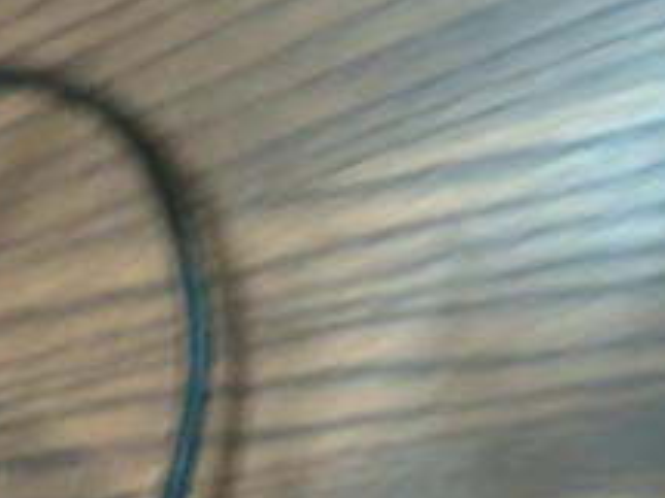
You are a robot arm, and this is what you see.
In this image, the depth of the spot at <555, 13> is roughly 18 centimeters.
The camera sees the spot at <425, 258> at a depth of 19 centimeters.
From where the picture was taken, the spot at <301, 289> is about 20 centimeters away.
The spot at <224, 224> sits 20 centimeters from the camera.
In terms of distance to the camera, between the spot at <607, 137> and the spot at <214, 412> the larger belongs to the spot at <214, 412>.
